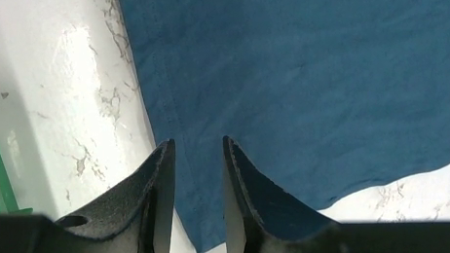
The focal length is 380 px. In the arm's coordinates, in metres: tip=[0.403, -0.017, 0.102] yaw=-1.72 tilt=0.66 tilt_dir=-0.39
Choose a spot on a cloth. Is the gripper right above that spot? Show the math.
Cloth: at (316, 11)
Spot straight below the gripper: (172, 96)
Gap right in the image ≈ 0.091 m
Gap up in the image ≈ 0.050 m
Image right, in the arm's axes = (cos(yaw), sin(yaw)) = (cos(-1.72), sin(-1.72)) = (-0.149, -0.989)
Image up, in the arm's axes = (-sin(yaw), cos(yaw)) = (0.989, -0.149)
Move = gap right × image right + gap up × image up = 0.091 × (-0.149, -0.989) + 0.050 × (0.989, -0.149) = (0.036, -0.097) m
Target = tip + move = (0.403, -0.017) + (0.036, -0.097) = (0.439, -0.114) m
Distance to move = √(0.036² + (-0.097)²) = 0.103 m
Lined up (within 0.02 m)? 0.103 ≥ 0.02, so no
